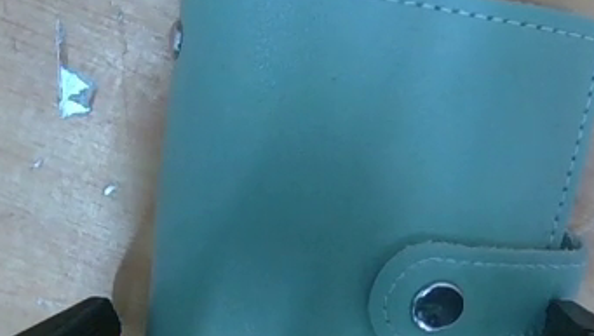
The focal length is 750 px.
In this photo, does the spot at (x=405, y=30) lie less than 29 cm from the point the shot was taken from? Return a boolean.
true
In this photo, does the spot at (x=302, y=199) lie less than 20 cm from the point the shot was taken from? Return a boolean.
true
In this photo, does the spot at (x=178, y=124) lie less than 7 cm from the point the shot was taken from? Return a boolean.
false
In this photo, does the spot at (x=112, y=143) lie less than 7.2 cm from the point the shot was taken from? Return a boolean.
false
In this photo, does the spot at (x=486, y=295) lie less than 30 cm from the point the shot was taken from? Return a boolean.
true
In this photo, does the spot at (x=96, y=16) lie less than 10 cm from the point the shot was taken from? Return a boolean.
false
Tell me how far into the scene the spot at (x=145, y=253) sits, measured from the camera. [centimetres]
around 15.4 cm
Determine the distance from the spot at (x=112, y=143) to the spot at (x=302, y=199). [centimetres]
around 4.3 cm
